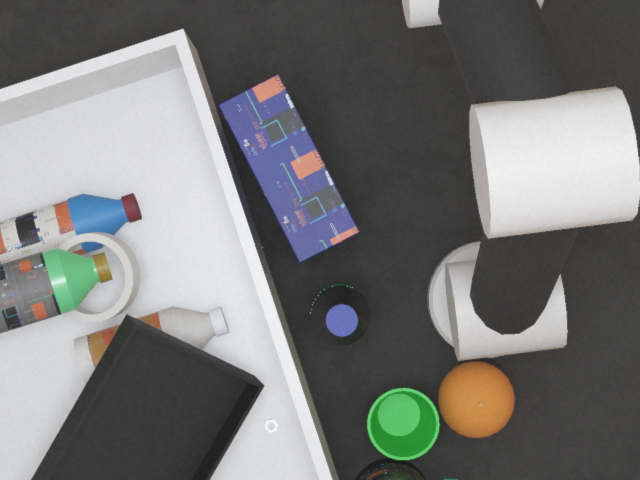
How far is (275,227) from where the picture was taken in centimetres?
167.9

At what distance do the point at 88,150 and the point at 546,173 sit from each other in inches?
29.69

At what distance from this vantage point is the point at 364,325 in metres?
1.528

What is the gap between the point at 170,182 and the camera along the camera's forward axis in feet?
5.499

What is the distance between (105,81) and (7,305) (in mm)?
257

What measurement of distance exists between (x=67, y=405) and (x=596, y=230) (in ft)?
1.992

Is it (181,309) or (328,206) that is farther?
(181,309)

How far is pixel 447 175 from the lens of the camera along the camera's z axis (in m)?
1.679

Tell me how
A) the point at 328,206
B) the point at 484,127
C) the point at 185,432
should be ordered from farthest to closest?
1. the point at 185,432
2. the point at 328,206
3. the point at 484,127

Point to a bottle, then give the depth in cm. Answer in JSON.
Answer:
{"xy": [65, 224], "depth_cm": 161.4}

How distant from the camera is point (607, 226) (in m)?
1.679

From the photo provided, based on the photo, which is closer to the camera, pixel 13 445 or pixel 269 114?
pixel 269 114

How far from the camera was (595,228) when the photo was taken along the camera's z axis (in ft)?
5.509

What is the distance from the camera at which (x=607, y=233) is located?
167.9 centimetres

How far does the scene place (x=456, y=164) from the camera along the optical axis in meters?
1.679

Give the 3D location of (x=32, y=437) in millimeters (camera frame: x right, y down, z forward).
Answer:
(-313, 215, 1676)

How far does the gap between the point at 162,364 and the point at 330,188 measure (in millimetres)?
261

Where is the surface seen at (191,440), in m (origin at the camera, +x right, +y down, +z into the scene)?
(-0.132, 0.206, 1.585)
